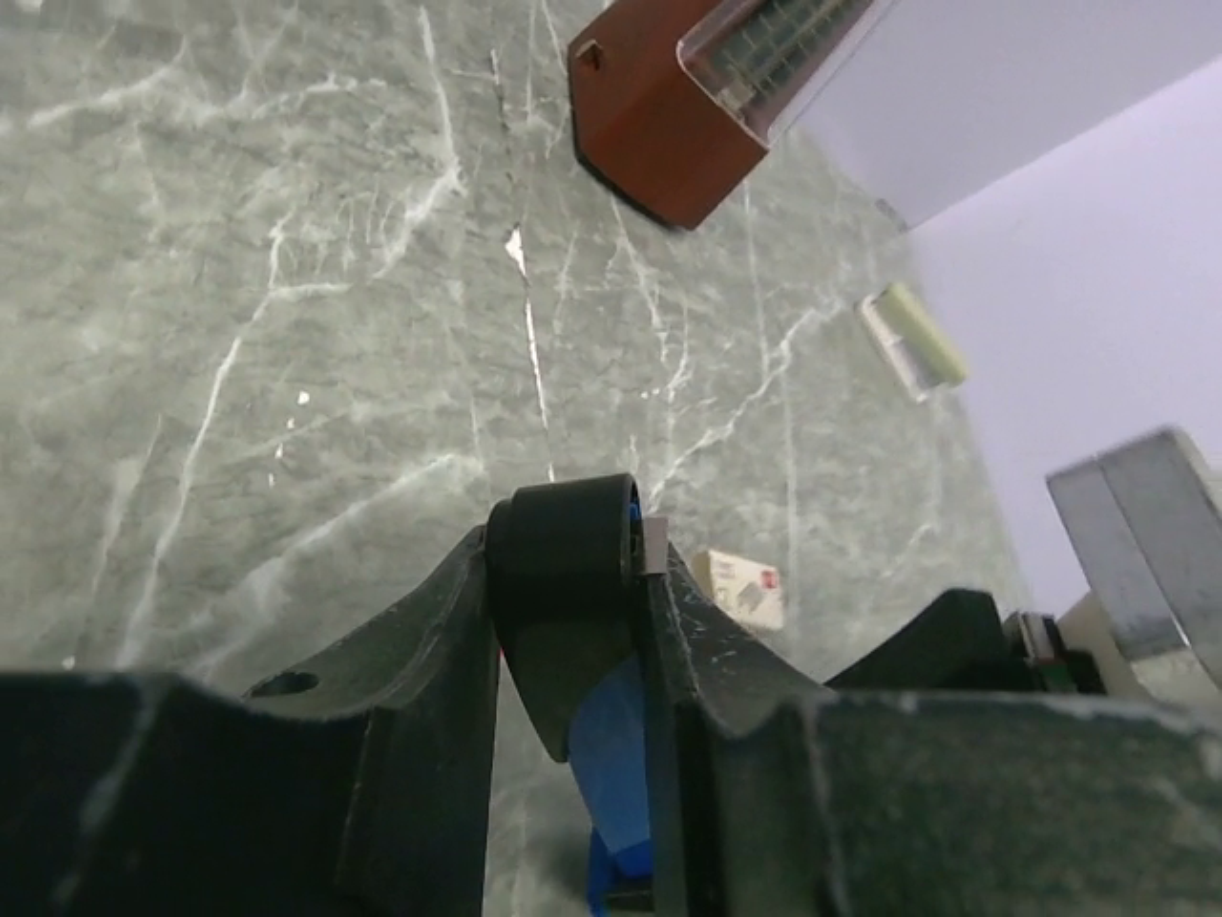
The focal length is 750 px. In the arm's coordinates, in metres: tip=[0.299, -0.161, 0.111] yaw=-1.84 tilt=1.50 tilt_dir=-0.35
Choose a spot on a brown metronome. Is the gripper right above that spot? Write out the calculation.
Brown metronome: at (684, 86)
Going straight down, the gripper lands at: (578, 552)
Gap right in the picture ≈ 0.077 m
Gap up in the picture ≈ 0.287 m
Picture right, in the arm's axes = (cos(yaw), sin(yaw)) = (cos(-1.84), sin(-1.84)) = (-0.266, -0.964)
Picture up, in the arm's axes = (-sin(yaw), cos(yaw)) = (0.964, -0.266)
Move = gap right * picture right + gap up * picture up = 0.077 * (-0.266, -0.964) + 0.287 * (0.964, -0.266) = (0.256, -0.151) m
Target = tip + move = (0.299, -0.161) + (0.256, -0.151) = (0.555, -0.312) m
Length of the move = sqrt(0.256^2 + (-0.151)^2) = 0.297 m
Lined up (within 0.02 m)? 0.297 >= 0.02, so no
